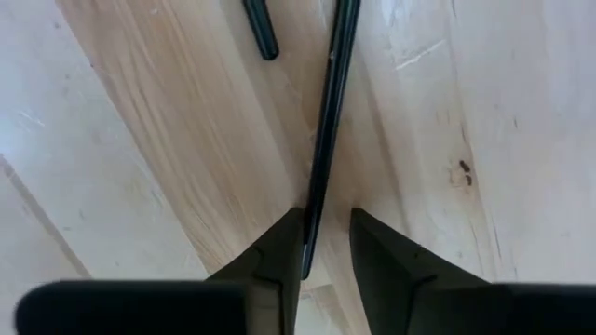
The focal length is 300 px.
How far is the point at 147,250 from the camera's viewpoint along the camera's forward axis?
0.288 feet

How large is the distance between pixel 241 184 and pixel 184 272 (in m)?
0.035

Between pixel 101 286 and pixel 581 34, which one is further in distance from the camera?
pixel 581 34

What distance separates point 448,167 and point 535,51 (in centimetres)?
3.4

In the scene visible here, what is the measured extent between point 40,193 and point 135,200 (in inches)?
1.00

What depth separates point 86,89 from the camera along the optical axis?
0.240 ft

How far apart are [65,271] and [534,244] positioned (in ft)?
0.473

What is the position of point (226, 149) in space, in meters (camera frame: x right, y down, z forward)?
(-0.019, -0.005, 0.079)

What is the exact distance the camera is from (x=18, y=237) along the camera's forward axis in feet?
0.279

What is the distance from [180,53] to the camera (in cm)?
7.1

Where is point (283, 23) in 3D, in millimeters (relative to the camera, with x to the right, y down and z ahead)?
(-3, -33, 69)

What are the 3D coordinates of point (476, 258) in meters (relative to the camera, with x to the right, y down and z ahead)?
(0.057, 0.028, 0.095)

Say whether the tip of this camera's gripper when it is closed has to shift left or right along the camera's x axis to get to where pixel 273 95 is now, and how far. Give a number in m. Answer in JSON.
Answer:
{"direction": "left", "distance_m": 0.017}

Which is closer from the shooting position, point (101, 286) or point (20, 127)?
point (101, 286)

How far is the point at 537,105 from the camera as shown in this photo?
78 millimetres

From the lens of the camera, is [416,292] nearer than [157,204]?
Yes

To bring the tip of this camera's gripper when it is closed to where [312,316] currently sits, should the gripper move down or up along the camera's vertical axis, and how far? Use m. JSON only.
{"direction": "down", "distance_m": 0.032}

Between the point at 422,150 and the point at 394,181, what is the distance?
1.1 cm

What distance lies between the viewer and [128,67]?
0.236 ft

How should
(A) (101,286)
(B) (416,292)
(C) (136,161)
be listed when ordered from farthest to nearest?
(C) (136,161)
(B) (416,292)
(A) (101,286)

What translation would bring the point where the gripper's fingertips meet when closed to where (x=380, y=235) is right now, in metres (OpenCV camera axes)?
(0.011, -0.001, -0.030)

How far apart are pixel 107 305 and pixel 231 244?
0.175 feet

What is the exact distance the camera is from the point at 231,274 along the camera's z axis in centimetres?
6.1

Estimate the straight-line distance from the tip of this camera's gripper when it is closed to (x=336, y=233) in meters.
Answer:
0.019

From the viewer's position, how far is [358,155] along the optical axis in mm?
82

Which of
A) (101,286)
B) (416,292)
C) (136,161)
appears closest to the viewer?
(101,286)

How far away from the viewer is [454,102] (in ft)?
0.253
